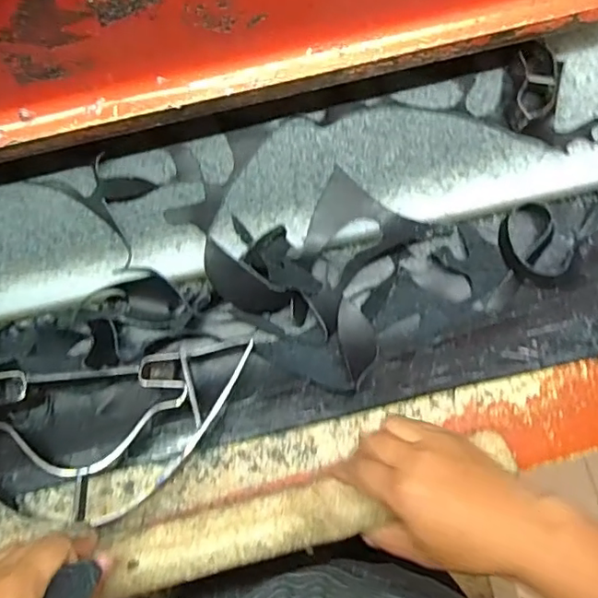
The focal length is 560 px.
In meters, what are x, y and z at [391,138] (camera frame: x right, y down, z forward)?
(0.085, -0.148, 0.496)

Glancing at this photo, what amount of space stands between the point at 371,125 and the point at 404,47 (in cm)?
8.1

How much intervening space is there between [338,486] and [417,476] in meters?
0.080

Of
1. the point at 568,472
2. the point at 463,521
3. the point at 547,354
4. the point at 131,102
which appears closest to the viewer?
the point at 463,521

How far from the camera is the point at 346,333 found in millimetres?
490

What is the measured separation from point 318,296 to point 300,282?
2.1 cm

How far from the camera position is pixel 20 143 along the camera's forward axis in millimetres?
430

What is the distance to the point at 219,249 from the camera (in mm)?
478

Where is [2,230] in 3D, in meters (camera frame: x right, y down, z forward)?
(-0.257, -0.060, 0.482)

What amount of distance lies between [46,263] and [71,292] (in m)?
0.036

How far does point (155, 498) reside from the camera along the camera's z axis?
46.5 cm

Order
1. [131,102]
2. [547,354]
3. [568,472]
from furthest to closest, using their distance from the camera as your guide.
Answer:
[568,472] → [547,354] → [131,102]

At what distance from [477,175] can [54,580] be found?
44.2cm

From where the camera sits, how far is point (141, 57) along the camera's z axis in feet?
1.291

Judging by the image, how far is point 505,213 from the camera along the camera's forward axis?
0.515 meters

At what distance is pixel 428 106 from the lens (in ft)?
1.643

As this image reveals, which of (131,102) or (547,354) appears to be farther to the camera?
(547,354)

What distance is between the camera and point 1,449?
469 millimetres

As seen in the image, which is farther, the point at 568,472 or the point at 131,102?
the point at 568,472

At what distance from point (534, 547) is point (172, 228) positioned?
35.4 cm

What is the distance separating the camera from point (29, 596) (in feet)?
1.168

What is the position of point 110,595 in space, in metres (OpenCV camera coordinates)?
(-0.132, 0.205, 0.414)
